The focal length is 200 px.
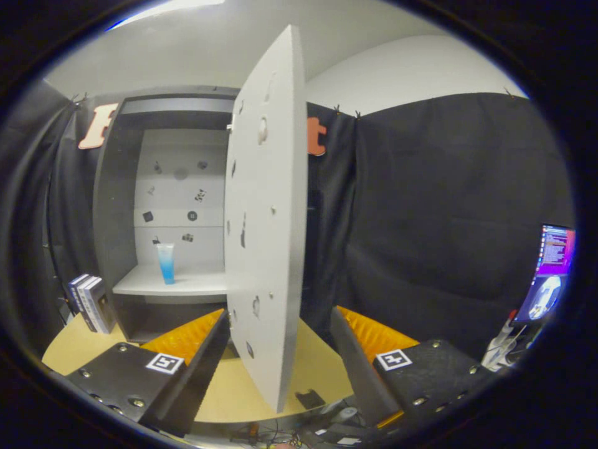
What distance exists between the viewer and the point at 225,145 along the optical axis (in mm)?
740

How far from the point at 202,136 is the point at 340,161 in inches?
31.51

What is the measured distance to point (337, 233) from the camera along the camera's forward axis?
1.224m

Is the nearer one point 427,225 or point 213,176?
point 213,176

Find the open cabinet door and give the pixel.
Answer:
(266, 218)

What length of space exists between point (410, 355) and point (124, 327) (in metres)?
0.675

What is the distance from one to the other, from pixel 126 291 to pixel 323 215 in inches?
40.26

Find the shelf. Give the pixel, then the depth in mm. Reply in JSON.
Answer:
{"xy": [175, 289], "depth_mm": 440}

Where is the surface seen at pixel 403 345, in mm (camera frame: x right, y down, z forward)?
(60, 74, 82)

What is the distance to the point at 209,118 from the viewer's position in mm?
528

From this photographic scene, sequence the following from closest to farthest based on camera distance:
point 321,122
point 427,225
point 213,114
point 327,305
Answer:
point 213,114
point 427,225
point 321,122
point 327,305

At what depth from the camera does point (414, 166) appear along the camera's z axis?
88.7 centimetres

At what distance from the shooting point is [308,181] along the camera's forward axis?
1096 mm

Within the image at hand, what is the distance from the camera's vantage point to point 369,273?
42.71 inches

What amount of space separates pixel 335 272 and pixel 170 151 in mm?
1183

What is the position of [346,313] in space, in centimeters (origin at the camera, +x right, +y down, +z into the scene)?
(3.5, 7.3, 13.2)

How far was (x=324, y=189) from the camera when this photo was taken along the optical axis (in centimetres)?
114.9

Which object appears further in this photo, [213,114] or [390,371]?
[213,114]

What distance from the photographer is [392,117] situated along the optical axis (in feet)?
3.198
